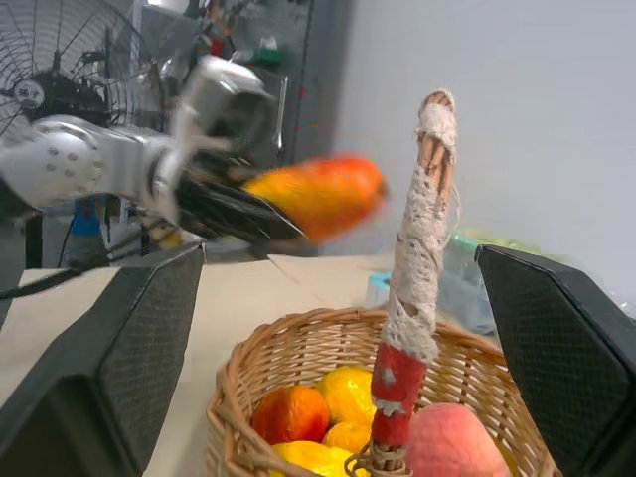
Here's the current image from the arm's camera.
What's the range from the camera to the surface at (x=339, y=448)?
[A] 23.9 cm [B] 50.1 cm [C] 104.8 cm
[A] 23.9 cm
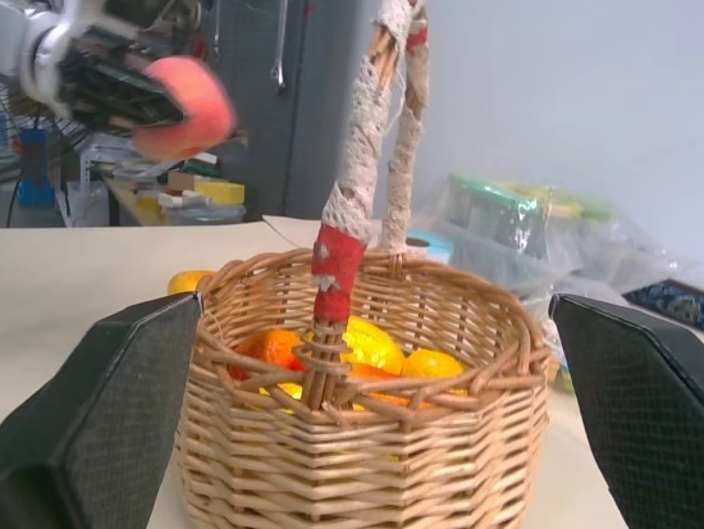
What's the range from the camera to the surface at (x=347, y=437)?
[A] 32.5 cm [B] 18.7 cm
[B] 18.7 cm
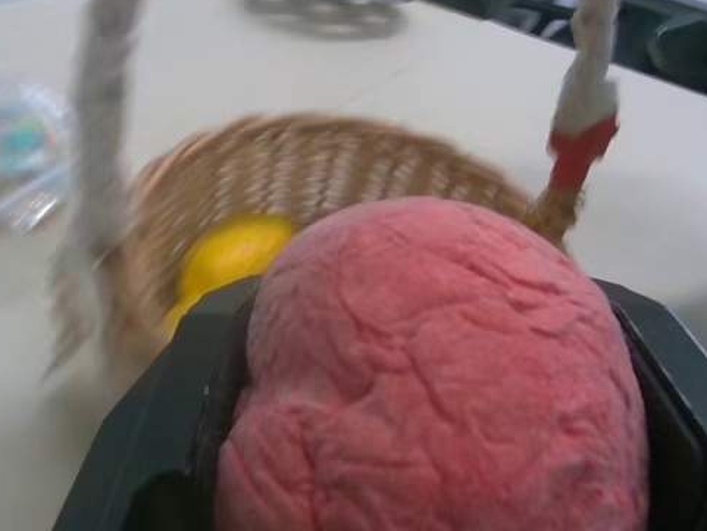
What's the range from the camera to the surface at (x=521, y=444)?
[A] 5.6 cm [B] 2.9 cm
[A] 5.6 cm
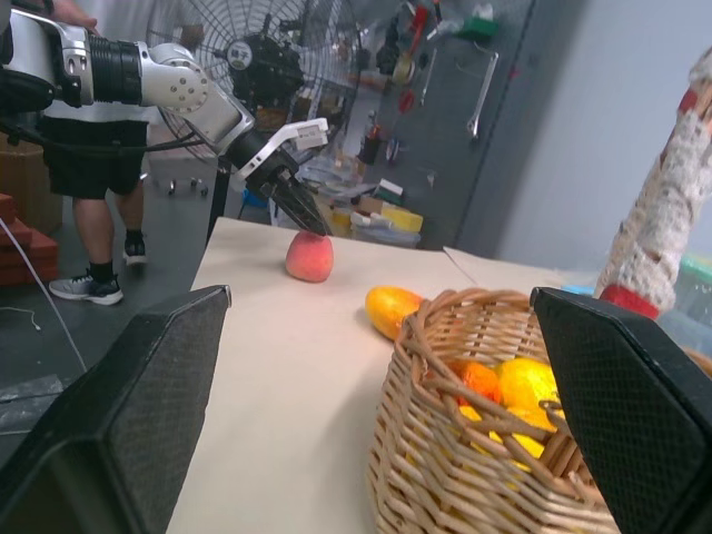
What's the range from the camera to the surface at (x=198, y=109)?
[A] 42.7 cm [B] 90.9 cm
[A] 42.7 cm
